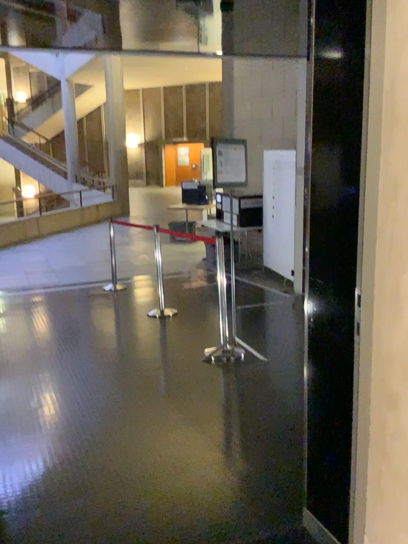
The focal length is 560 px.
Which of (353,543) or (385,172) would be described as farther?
(353,543)

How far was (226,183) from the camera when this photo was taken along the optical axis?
4.61 metres

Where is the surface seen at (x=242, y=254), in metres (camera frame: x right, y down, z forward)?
(0.32, -0.15, 4.68)

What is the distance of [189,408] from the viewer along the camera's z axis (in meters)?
3.66

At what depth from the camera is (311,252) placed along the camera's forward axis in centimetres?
221

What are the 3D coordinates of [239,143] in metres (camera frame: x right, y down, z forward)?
(0.29, -1.05, 4.56)

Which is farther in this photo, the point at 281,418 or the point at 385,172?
the point at 281,418

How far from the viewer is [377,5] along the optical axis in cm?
166

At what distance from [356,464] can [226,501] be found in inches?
31.6

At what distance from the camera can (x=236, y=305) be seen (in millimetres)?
4700

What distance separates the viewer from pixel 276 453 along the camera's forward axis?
9.83 ft

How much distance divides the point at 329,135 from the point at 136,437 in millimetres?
2068

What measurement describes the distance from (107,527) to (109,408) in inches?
47.1

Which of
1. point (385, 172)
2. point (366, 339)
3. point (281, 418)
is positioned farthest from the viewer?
point (281, 418)

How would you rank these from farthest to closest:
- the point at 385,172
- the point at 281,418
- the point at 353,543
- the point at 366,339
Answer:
1. the point at 281,418
2. the point at 353,543
3. the point at 366,339
4. the point at 385,172

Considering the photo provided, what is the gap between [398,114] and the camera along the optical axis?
5.48 feet

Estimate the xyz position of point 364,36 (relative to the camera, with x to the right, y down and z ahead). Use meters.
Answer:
(0.48, -0.71, 1.69)

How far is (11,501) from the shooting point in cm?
258

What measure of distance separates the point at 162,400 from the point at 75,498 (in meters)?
1.22

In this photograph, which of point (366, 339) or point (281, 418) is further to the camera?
point (281, 418)

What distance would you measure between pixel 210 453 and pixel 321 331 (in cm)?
120

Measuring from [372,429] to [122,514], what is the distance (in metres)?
1.22

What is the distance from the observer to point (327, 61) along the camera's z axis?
1.93 metres
